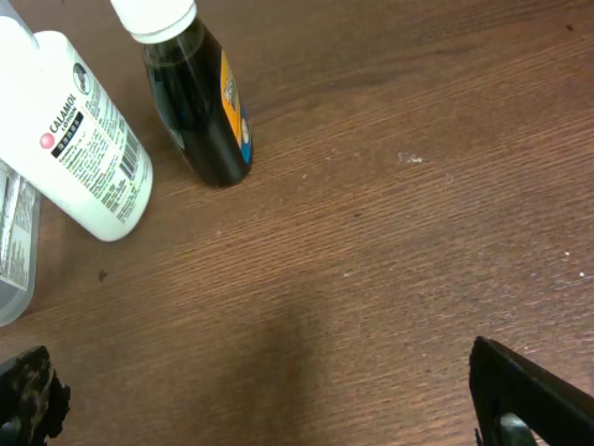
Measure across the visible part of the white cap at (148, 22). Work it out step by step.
Actual span ≈ 2.6 cm
Opposite edges: (121, 22), (191, 22)
Span in the image = 191 − 121 = 70 px
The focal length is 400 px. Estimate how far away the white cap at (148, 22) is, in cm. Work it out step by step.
Depth = focal length × actual span ÷ span in the image = 400 × 2.6 ÷ 70 = 14.9 cm
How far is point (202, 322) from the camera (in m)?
0.194
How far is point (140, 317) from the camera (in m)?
0.203
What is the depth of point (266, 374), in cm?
17.6
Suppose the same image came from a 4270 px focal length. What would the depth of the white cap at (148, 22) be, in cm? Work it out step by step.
Depth = focal length × actual span ÷ span in the image = 4270 × 2.6 ÷ 70 = 158.6 cm
